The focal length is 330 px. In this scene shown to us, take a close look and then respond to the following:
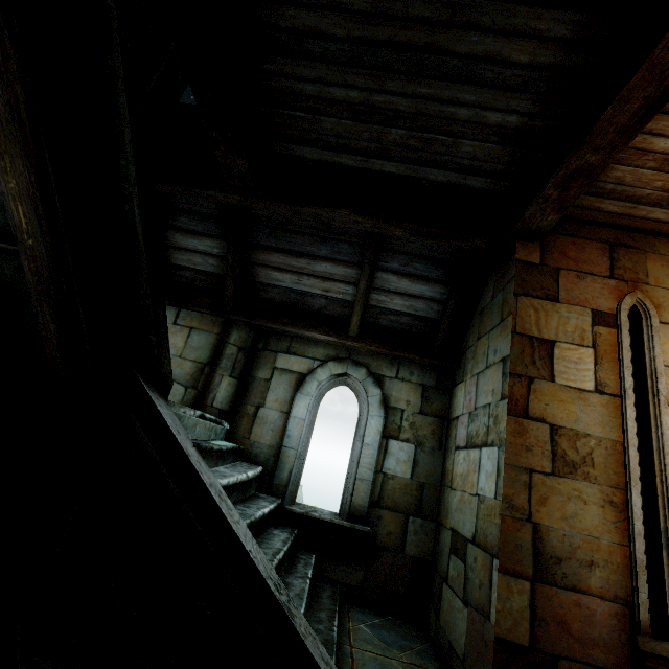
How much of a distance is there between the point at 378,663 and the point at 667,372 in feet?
12.5

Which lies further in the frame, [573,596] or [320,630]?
[320,630]

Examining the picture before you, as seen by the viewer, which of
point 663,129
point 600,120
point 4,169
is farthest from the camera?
point 663,129

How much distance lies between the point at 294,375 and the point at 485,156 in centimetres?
362

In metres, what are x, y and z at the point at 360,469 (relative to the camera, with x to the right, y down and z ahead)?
(0.35, 1.84, 4.55)

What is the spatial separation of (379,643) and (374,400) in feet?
8.59

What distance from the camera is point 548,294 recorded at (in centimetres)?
351

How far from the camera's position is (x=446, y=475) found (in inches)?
171

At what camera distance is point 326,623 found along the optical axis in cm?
306

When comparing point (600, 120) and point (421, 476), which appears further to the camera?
point (421, 476)

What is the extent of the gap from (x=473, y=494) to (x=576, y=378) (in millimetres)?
1531

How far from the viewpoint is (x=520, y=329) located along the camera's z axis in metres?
3.37

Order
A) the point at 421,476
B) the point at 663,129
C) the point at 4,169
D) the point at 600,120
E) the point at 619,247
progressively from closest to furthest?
the point at 4,169 → the point at 600,120 → the point at 663,129 → the point at 619,247 → the point at 421,476

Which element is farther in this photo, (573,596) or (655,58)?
(573,596)

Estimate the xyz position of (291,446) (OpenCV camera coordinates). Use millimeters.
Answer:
(-604, 1566, 4660)

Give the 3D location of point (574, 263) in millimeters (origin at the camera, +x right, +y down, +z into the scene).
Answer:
(2603, -765, 3629)

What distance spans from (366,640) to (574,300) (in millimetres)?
4036

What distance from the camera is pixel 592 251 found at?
12.1 feet

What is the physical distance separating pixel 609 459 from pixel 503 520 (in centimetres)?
112

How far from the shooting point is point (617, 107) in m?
2.35

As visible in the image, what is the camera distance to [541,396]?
3141 millimetres

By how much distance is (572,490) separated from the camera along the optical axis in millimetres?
2865

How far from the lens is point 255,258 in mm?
4797
